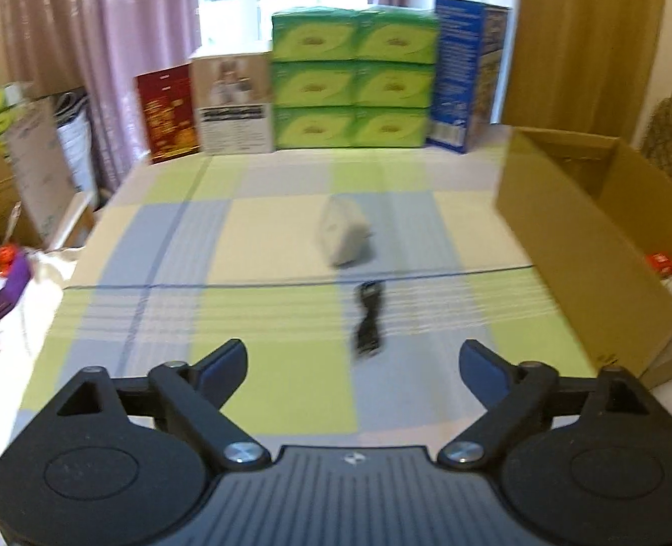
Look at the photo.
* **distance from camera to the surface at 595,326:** 30.2 centimetres.
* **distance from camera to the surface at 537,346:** 33.4 centimetres.
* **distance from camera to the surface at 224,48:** 51.7 centimetres.
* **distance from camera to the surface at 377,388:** 30.9 centimetres.
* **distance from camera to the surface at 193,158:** 60.7 centimetres.
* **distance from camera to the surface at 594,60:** 64.0 centimetres.
